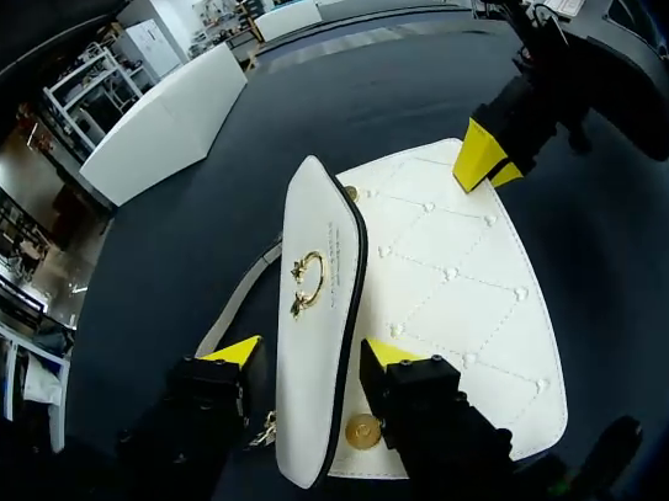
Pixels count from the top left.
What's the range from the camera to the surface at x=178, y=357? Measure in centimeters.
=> 20.9 cm
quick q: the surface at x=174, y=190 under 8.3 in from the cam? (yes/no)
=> No
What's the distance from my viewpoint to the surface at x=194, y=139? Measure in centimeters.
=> 37.4 cm
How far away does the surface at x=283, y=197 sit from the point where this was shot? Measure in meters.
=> 0.279 m
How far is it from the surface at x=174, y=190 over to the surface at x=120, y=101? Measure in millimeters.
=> 3838 mm
